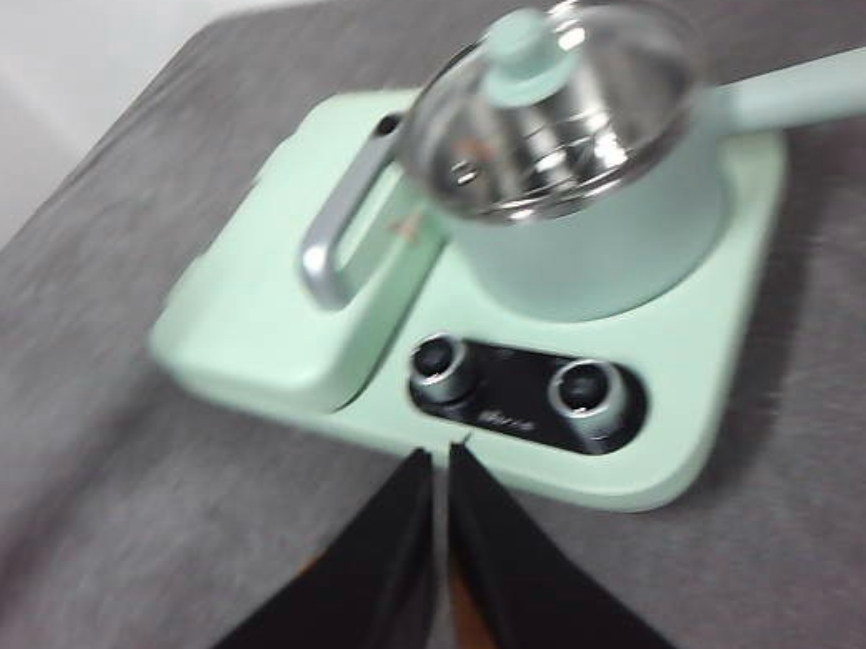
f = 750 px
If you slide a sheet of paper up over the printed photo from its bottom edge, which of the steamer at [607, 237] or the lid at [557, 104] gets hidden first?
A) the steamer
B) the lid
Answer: A
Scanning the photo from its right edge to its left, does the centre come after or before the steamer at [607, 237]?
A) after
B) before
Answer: A
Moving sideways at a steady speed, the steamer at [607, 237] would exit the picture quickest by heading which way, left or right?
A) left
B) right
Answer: B
